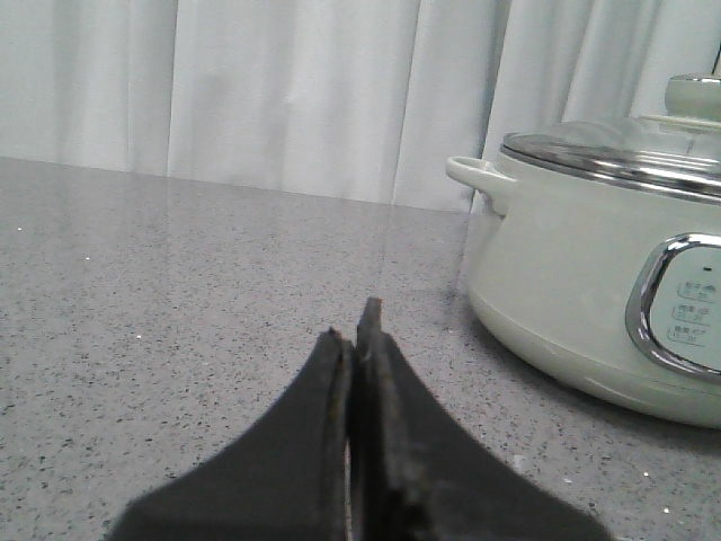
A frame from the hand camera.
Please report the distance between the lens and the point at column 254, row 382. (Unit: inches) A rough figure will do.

12

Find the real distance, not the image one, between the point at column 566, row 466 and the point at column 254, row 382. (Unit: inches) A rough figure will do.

7

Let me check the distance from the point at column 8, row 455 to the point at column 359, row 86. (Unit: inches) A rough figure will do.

24

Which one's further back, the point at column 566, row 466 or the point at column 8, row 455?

point at column 566, row 466

